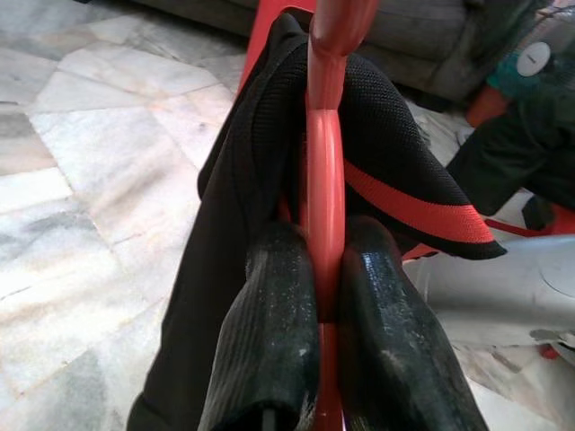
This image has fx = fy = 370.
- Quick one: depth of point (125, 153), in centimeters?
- 105.0 centimeters.
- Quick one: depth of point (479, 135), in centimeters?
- 71.2 centimeters.
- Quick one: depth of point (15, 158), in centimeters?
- 95.2 centimeters.
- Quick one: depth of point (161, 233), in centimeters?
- 93.1 centimeters.
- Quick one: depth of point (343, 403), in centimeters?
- 6.8 centimeters.
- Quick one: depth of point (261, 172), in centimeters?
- 10.6 centimeters.
